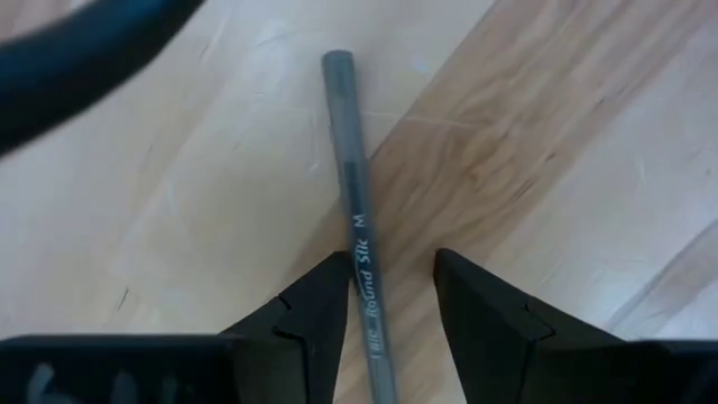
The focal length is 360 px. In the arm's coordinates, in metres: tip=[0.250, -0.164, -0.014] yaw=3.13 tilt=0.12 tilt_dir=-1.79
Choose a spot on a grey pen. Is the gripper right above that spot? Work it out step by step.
Grey pen: at (358, 225)
Spot straight below the gripper: (395, 269)
Error right in the image ≈ -0.011 m
Error up in the image ≈ 0.015 m
Image right, in the arm's axes = (cos(yaw), sin(yaw)) = (cos(3.13), sin(3.13)) = (-1.000, 0.012)
Image up, in the arm's axes = (-sin(yaw), cos(yaw)) = (-0.012, -1.000)
Move = error right × image right + error up × image up = -0.011 × (-1.000, 0.012) + 0.015 × (-0.012, -1.000) = (0.011, -0.015) m
Goal = tip + move = (0.250, -0.164) + (0.011, -0.015) = (0.261, -0.179) m
Distance to move = √(0.011² + (-0.015)²) = 0.019 m
Lined up (within 0.02 m)? 0.019 < 0.02, so yes
